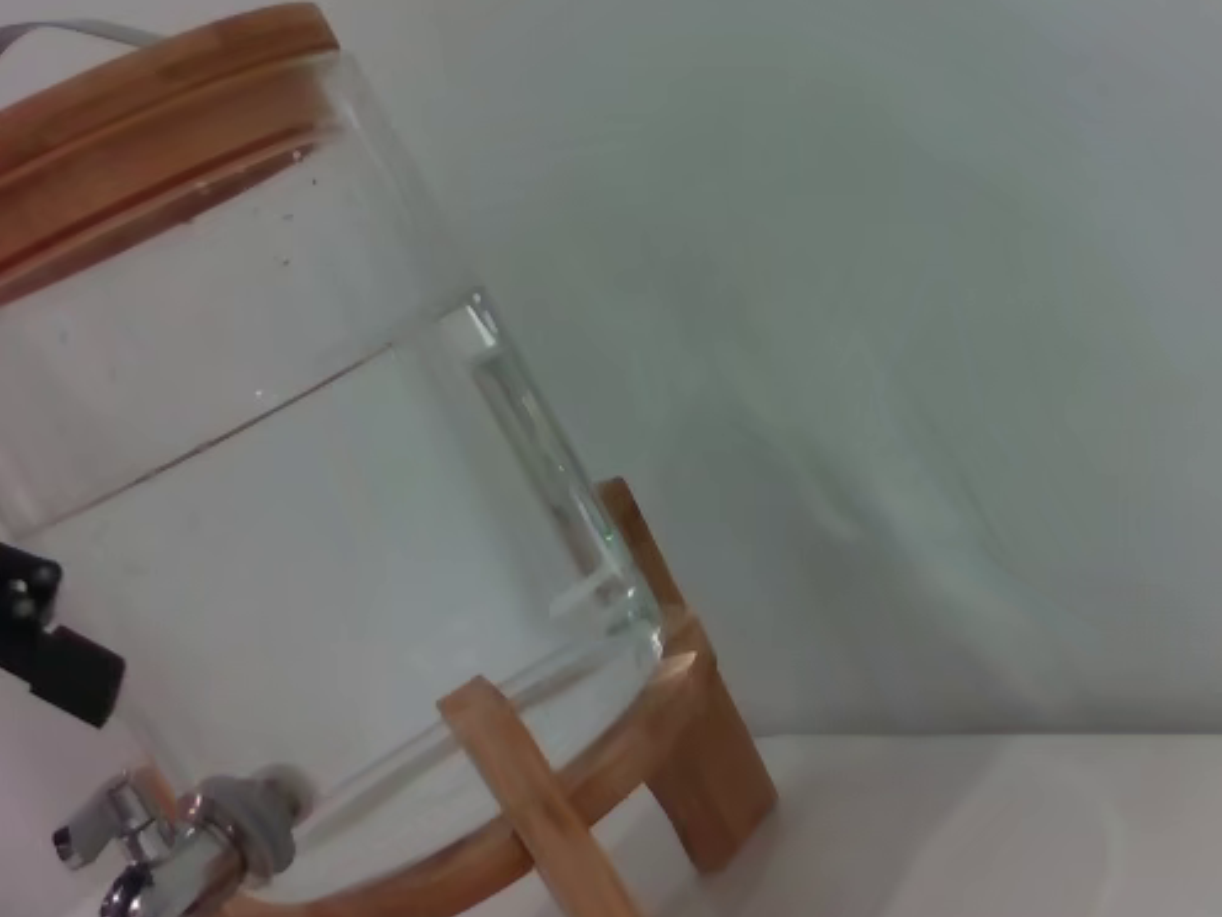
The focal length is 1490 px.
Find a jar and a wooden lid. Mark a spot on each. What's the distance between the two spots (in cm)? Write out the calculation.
Jar: pixel (296, 474), depth ~ 39.6 cm
Wooden lid: pixel (121, 154), depth ~ 37.2 cm
Offset in the image plane ~ 8.8 cm
Depth offset = 39.6 - 37.2 = 2.4 cm
Total distance = sqrt(offset in the image plane**2 + depth offset**2) = sqrt(8.8**2 + 2.4**2) = 9.1 cm
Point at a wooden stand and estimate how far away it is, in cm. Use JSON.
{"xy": [548, 809], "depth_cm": 38.5}
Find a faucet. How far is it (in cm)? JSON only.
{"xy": [225, 844], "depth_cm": 40.5}
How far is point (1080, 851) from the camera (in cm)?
46.3
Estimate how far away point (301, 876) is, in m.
0.426
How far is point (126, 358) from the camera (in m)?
0.385
